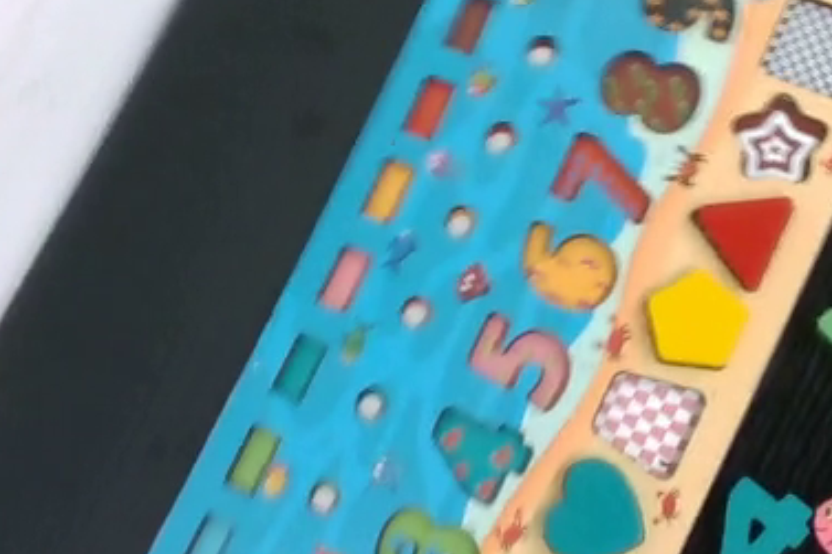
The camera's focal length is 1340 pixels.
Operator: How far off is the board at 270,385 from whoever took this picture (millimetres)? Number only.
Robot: 515
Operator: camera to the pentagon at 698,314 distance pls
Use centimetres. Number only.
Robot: 47.9
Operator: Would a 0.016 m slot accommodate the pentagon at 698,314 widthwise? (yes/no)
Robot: no
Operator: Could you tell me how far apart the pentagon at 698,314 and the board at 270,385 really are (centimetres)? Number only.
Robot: 16.6
